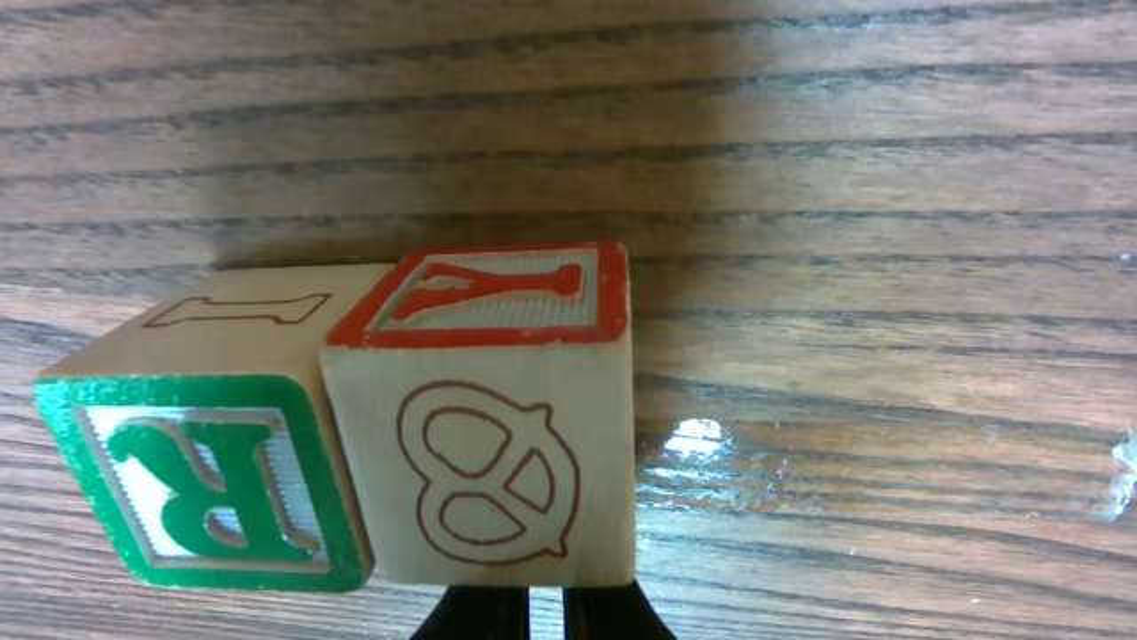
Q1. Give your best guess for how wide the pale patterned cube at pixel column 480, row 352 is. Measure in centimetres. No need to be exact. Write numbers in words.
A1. Three centimetres.

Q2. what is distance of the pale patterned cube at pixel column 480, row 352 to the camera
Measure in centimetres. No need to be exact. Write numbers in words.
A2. Five centimetres.

